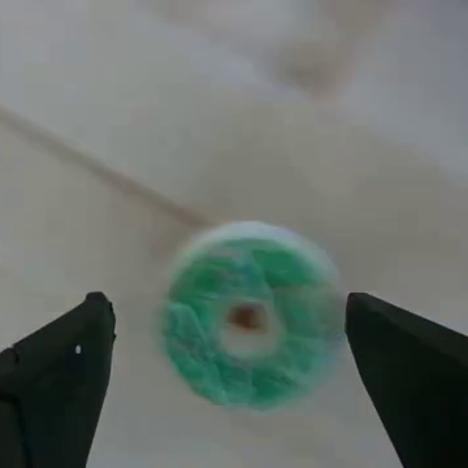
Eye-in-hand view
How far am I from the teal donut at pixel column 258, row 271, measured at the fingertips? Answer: about 0.5 in
